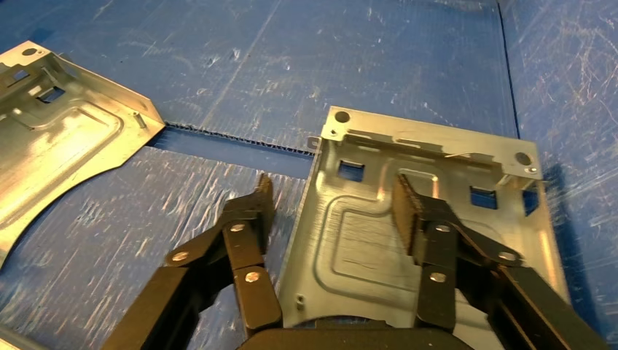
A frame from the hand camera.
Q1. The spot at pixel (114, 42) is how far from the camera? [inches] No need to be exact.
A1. 10

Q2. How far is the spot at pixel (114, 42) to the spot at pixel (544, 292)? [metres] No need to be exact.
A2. 0.33

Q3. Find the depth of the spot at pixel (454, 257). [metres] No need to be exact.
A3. 0.10

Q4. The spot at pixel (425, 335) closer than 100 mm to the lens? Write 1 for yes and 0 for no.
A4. 1

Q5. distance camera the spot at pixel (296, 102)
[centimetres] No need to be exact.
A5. 23

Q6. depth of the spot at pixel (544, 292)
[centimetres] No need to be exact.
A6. 9

